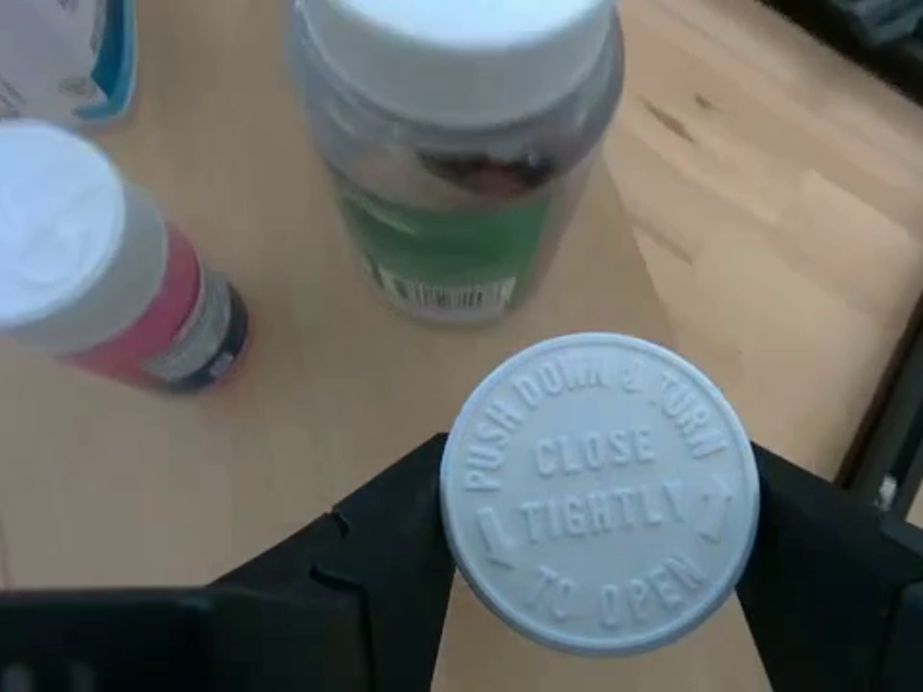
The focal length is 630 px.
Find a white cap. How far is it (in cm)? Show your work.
Position in the image: (600, 487)
Edge pixels: (599, 335), (599, 654)
Size in the image = 654 − 335 = 319 px
Physical size ≈ 4.3 cm
Distance = focal length × physical size ÷ size in the image = 630 × 4.3 ÷ 319 = 8.5 cm
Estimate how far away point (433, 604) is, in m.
0.084
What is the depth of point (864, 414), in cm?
25.2
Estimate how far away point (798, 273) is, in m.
0.263
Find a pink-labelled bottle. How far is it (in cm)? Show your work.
Position in the image: (62, 268)
Edge pixels: (49, 352), (113, 165)
Size in the image = √((113 − 49)² + (352 − 165)²) = 198 px
Physical size ≈ 3.7 cm
Distance = focal length × physical size ÷ size in the image = 630 × 3.7 ÷ 198 = 11.8 cm
